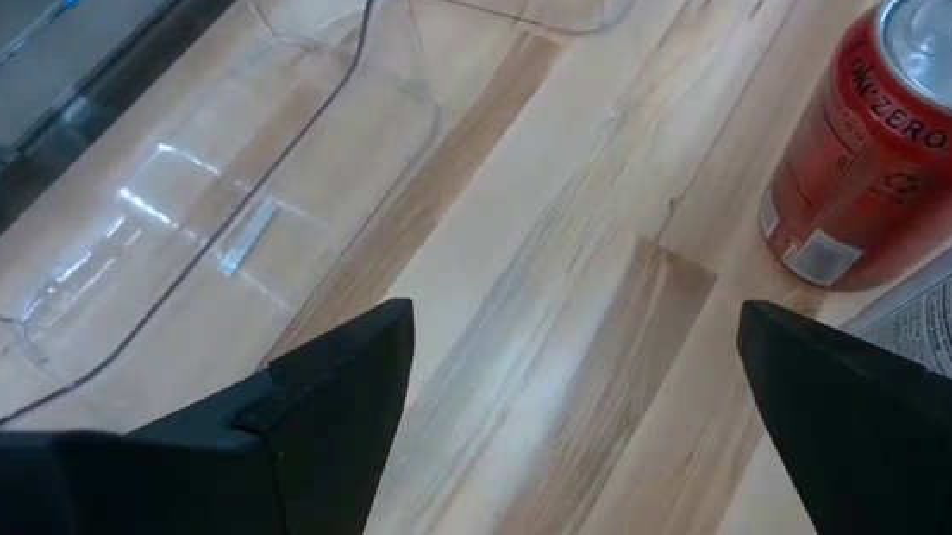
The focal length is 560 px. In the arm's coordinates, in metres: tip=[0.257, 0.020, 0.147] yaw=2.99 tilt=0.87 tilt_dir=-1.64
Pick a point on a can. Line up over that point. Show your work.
Can: pixel (937, 118)
Spot straight below the gripper: (586, 445)
Offset right in the image ≈ 0.096 m
Offset up in the image ≈ 0.058 m
Image right, in the arm's axes = (cos(yaw), sin(yaw)) = (cos(2.99), sin(2.99)) = (-0.989, 0.151)
Image up, in the arm's axes = (-sin(yaw), cos(yaw)) = (-0.151, -0.989)
Move = offset right × image right + offset up × image up = 0.096 × (-0.989, 0.151) + 0.058 × (-0.151, -0.989) = (-0.104, -0.043) m
Target = tip + move = (0.257, 0.020) + (-0.104, -0.043) = (0.153, -0.023) m
Length of the move = √((-0.104)² + (-0.043)²) = 0.113 m
Lined up before moving (within 0.02 m)? 0.113 ≥ 0.02, so no
